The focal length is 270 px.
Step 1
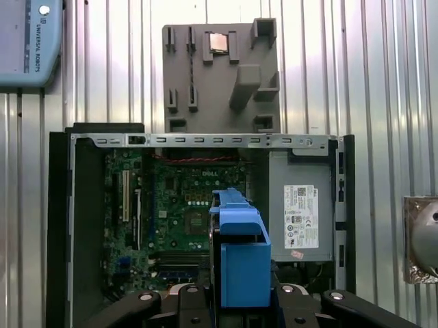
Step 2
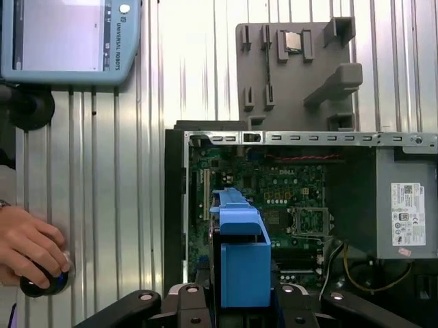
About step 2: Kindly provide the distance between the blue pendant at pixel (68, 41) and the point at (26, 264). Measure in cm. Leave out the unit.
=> 36.3
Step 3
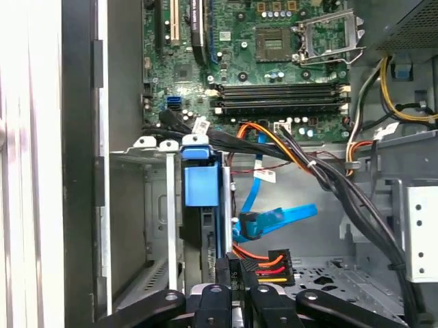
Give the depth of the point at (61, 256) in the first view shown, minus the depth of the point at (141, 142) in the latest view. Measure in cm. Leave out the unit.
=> 12.3
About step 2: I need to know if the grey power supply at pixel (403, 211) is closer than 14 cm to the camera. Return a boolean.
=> false
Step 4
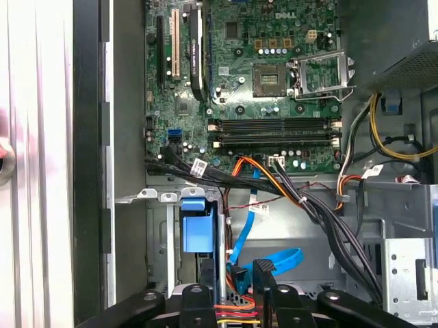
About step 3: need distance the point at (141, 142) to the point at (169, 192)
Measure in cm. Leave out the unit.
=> 4.0
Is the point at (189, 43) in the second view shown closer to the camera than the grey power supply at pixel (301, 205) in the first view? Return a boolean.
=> false
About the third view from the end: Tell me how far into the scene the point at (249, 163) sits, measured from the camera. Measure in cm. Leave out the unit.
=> 47.2
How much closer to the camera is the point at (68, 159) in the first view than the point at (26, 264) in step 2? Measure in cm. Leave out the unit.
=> 7.9
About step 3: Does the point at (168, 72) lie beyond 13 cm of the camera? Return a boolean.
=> true
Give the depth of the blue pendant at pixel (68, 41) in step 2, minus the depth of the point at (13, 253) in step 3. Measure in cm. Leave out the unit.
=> 11.2
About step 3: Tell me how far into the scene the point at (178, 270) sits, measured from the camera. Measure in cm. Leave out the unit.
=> 18.8
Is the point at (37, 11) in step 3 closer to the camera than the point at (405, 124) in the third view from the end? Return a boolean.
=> true
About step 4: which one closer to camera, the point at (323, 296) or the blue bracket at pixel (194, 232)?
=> point at (323, 296)
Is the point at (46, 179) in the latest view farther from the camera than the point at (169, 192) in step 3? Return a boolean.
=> true
